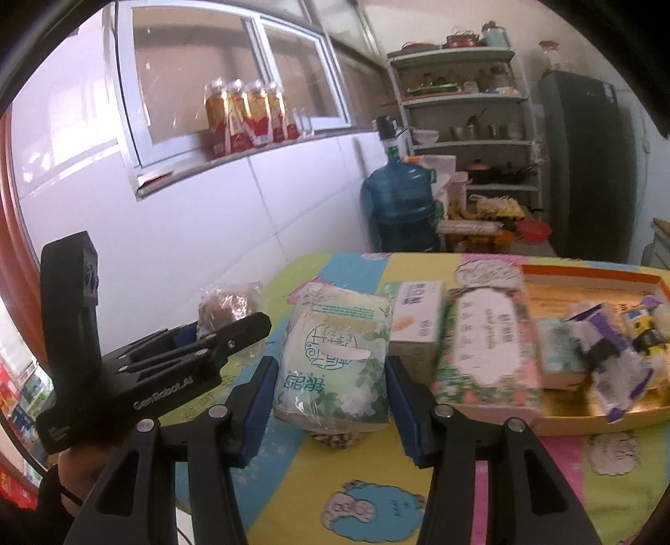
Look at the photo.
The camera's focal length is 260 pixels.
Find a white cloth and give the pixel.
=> I can't answer that: there isn't a white cloth in the photo.
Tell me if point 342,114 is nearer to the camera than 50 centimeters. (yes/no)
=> no
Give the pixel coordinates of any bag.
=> 228,303
